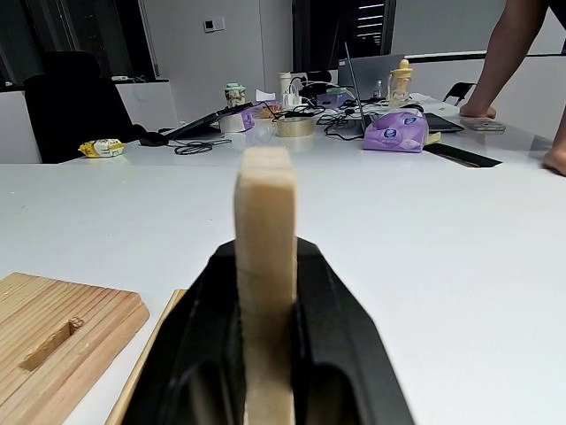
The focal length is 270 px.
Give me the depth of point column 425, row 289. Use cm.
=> 18.8 centimetres.
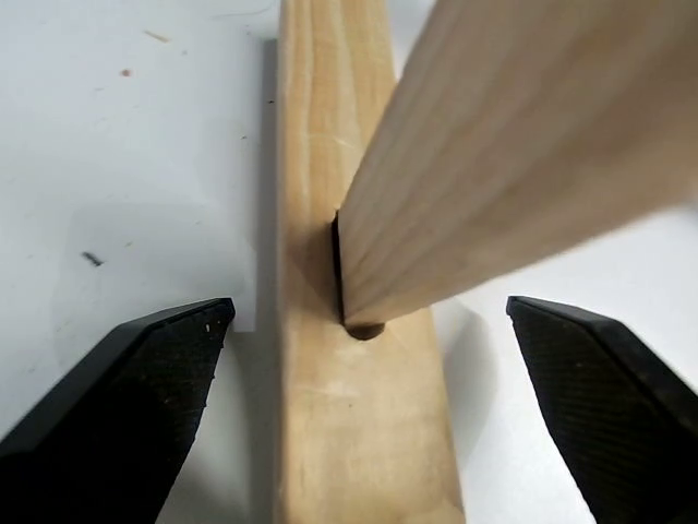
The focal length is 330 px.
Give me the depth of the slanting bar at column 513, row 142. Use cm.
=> 3.3 centimetres.
